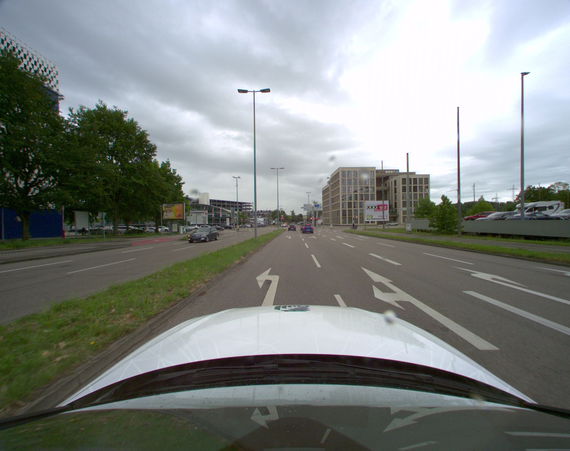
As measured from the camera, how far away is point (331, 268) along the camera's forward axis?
7203mm

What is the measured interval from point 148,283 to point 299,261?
5149 mm

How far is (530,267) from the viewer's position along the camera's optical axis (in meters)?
7.13

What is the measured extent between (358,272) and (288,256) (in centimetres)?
396

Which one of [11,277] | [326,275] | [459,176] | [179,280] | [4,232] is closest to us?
[179,280]

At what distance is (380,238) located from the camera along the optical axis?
2228cm

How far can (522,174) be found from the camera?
18.9 m

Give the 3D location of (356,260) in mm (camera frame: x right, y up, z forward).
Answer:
(2739, -1470, 8703)

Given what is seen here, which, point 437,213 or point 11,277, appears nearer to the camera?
point 11,277

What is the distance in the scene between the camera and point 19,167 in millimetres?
20474

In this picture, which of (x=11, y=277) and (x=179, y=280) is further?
(x=11, y=277)

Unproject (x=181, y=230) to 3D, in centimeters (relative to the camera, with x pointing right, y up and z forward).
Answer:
(-1993, -112, 3969)

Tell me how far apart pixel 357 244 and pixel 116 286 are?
1389 cm

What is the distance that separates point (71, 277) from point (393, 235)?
25.4 m

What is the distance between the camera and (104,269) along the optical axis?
302 inches

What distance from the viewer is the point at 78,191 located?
22283mm

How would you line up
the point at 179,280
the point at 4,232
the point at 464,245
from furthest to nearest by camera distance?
1. the point at 4,232
2. the point at 464,245
3. the point at 179,280

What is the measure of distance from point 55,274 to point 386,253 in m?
13.2

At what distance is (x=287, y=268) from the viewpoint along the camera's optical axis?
737 cm

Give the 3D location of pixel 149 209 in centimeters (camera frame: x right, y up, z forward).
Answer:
(-2252, 232, 3436)

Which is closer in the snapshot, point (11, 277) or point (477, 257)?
point (11, 277)

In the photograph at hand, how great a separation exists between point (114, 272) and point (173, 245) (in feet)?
41.0

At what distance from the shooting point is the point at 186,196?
51819 millimetres
